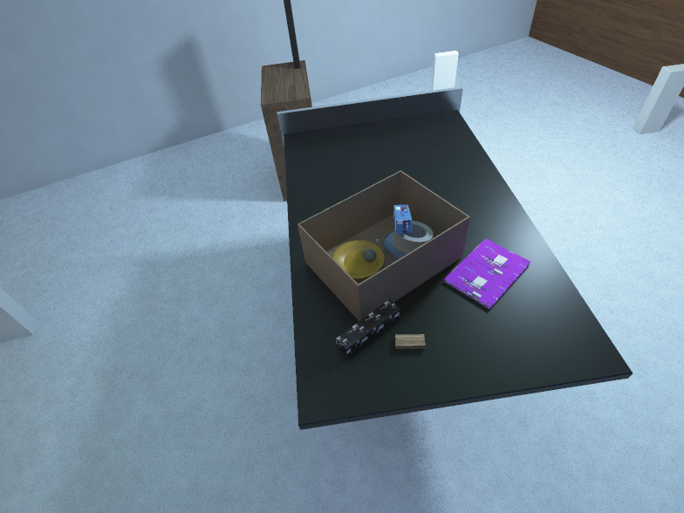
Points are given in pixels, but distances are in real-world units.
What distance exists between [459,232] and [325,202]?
54.5 cm

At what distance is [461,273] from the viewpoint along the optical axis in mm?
1231

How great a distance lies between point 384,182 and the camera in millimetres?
1322

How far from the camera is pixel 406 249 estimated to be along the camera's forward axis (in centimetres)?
120.0

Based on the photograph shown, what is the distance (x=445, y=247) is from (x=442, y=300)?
154mm

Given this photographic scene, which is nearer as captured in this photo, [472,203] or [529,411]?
[472,203]

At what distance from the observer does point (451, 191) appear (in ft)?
4.962

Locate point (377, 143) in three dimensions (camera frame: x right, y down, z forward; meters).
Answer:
(0.154, -0.490, 1.772)

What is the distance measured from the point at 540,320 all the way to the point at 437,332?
28.2 cm

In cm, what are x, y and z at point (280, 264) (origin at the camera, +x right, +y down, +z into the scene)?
(-34.5, 4.6, 229.6)

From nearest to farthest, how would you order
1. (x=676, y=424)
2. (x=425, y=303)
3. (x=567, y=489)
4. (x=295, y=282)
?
(x=425, y=303) < (x=295, y=282) < (x=567, y=489) < (x=676, y=424)

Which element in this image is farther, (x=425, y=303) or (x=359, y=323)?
(x=425, y=303)

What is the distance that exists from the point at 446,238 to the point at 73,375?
184.0 cm

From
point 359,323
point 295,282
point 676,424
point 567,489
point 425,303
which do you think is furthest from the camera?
point 676,424

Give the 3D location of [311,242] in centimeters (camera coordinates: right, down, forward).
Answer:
(-8.6, -4.1, 117.0)

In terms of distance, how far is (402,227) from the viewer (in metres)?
1.129

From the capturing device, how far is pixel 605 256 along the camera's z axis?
7.047ft

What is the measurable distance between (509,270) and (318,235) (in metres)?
0.589

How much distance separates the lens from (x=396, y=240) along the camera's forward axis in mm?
1214

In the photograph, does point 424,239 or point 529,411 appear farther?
point 529,411

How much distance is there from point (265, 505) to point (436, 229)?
1166 millimetres

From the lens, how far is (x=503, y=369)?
3.362ft

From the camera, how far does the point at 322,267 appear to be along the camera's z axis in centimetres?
120.3
